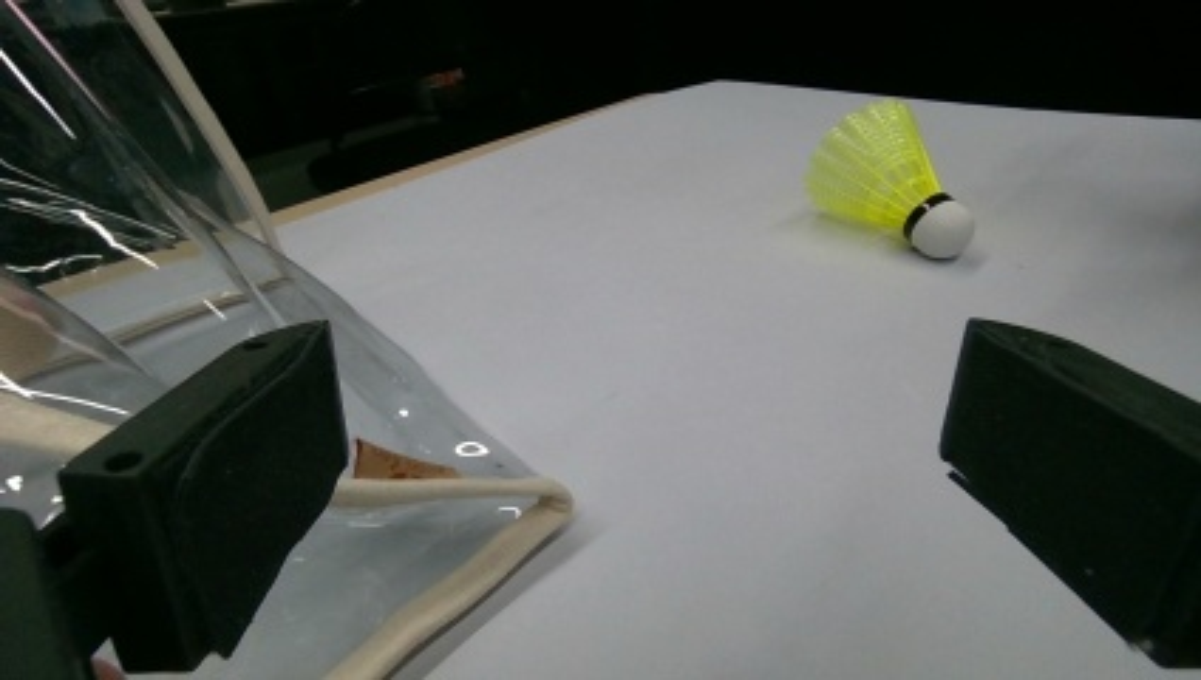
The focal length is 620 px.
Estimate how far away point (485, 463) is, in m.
0.198
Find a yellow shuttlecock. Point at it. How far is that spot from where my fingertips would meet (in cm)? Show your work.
Where the fingertips would meet: at (656, 375), depth ≈ 11.2 cm
Yellow shuttlecock: at (873, 185), depth ≈ 30.2 cm
Ahead = object depth − fingertip depth = 30.2 − 11.2 = 19.0 cm
Right of the fingertips ≈ 12.6 cm
Down from the fingertips ≈ -8.2 cm
Total distance = √(ahead² + right² + down²) = √(19.0² + 12.6² + (-8.2)²) = 24.2 cm
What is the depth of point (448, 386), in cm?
23.5
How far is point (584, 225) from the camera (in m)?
0.360
